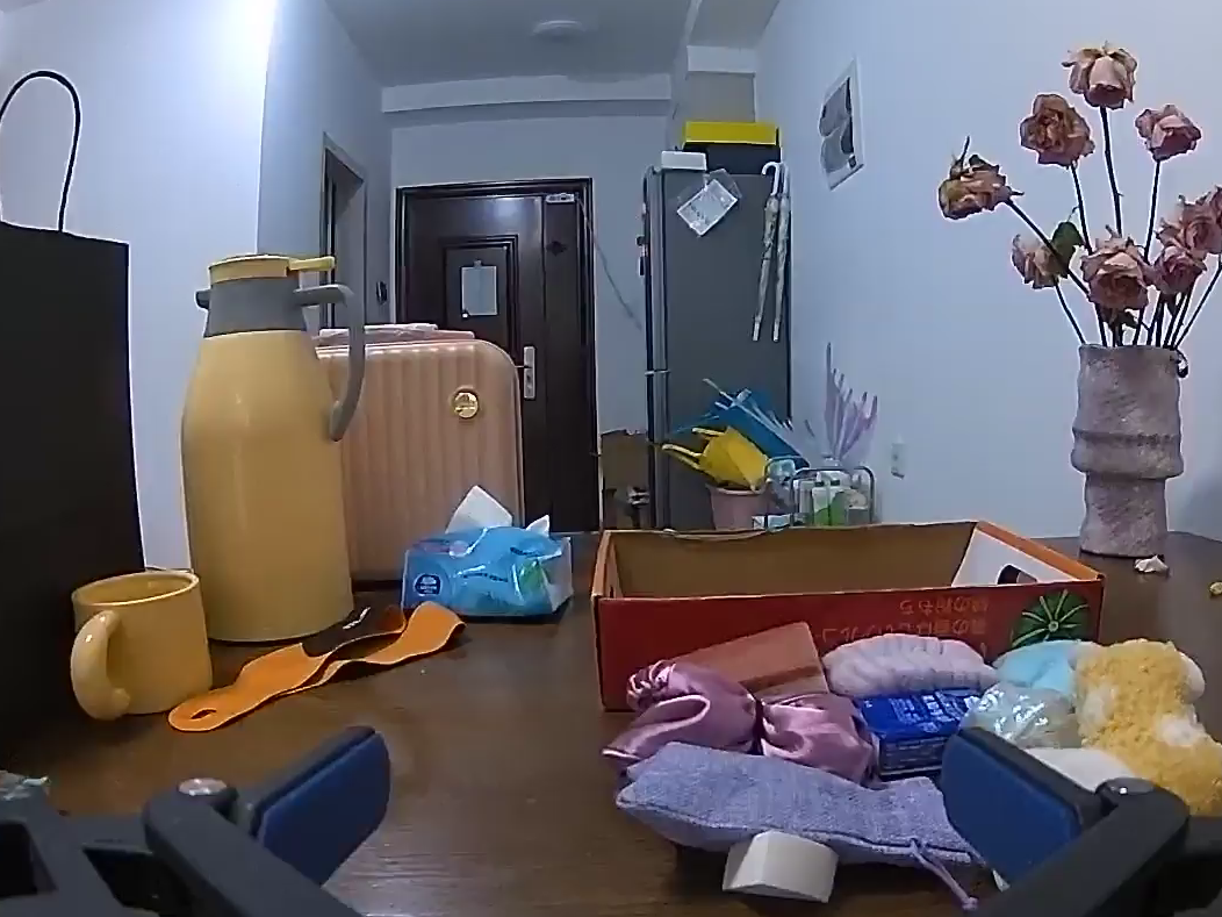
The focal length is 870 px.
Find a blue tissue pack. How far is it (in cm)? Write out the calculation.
Pixel: (488, 571)
Endpoints: (487, 528), (487, 617)
Size in the image = 617 - 528 = 89 px
Actual size ≈ 7.8 cm
Depth = focal length · actual size / size in the image = 870 · 7.8 / 89 = 76.2 cm
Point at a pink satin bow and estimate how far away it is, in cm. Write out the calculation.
Pixel: (682, 702)
Endpoints: (638, 710), (866, 729)
Size in the image = √((866 - 638)² + (729 - 710)²) = 229 px
Actual size ≈ 10.7 cm
Depth = focal length · actual size / size in the image = 870 · 10.7 / 229 = 40.7 cm
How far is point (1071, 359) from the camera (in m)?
1.380
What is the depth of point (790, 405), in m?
3.451
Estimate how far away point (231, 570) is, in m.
0.627
